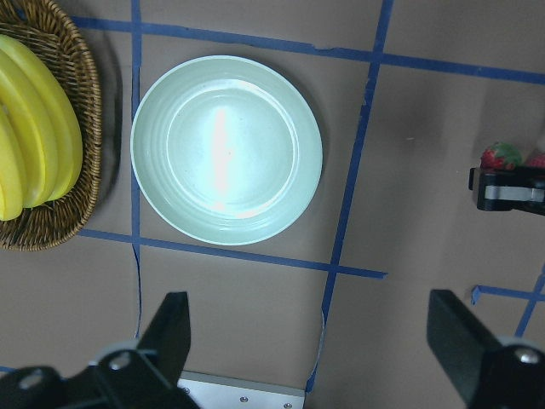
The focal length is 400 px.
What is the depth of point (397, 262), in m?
0.461
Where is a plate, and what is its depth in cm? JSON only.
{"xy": [226, 142], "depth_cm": 41.7}
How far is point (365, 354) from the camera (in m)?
0.511
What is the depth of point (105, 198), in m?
0.458
